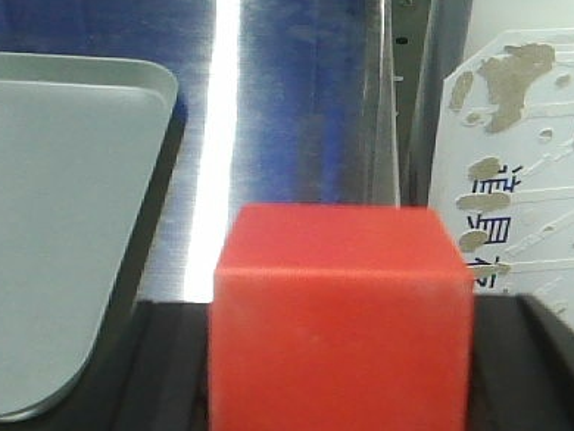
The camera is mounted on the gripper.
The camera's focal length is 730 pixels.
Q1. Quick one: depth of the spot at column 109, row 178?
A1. Roughly 39.6 cm.

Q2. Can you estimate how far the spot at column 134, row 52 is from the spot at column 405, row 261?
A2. Roughly 43.1 cm.

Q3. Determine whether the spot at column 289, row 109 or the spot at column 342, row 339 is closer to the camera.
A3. The spot at column 342, row 339.

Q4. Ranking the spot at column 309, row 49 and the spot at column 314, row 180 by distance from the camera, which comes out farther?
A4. The spot at column 309, row 49.

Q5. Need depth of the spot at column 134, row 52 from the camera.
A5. Roughly 49.2 cm.

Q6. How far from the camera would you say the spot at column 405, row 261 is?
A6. Roughly 9.5 cm.

